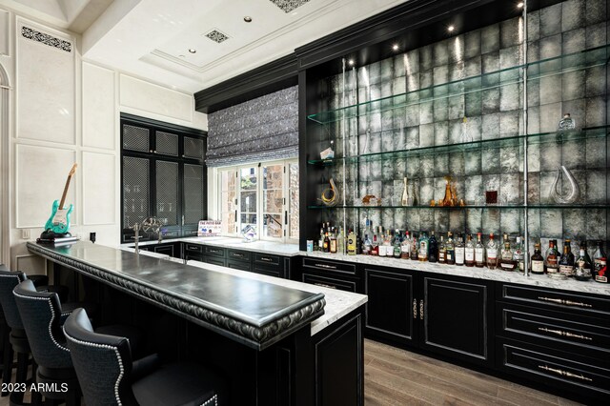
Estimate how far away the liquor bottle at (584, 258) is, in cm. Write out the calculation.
Endpoints: (584, 241), (583, 280)
Real size: about 29.9 cm
Size in the image = sqrt((584 - 583)^2 + (280 - 241)^2) = 39 px
Focal length: about 280 px
Distance = focal length * real size / size in the image = 280 * 29.9 / 39 = 214.7 cm
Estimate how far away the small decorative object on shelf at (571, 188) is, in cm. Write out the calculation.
Endpoints: (563, 165), (563, 203)
Real size: about 31.8 cm
Size in the image = 203 - 165 = 38 px
Distance = focal length * real size / size in the image = 280 * 31.8 / 38 = 234.3 cm
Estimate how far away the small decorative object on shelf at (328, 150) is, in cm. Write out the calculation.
Endpoints: (330, 141), (330, 160)
Real size: about 23.7 cm
Size in the image = 160 - 141 = 19 px
Distance = focal length * real size / size in the image = 280 * 23.7 / 19 = 349.3 cm
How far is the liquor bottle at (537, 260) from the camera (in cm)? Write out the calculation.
Endpoints: (537, 242), (537, 274)
Real size: about 26.2 cm
Size in the image = 274 - 242 = 32 px
Distance = focal length * real size / size in the image = 280 * 26.2 / 32 = 229.2 cm
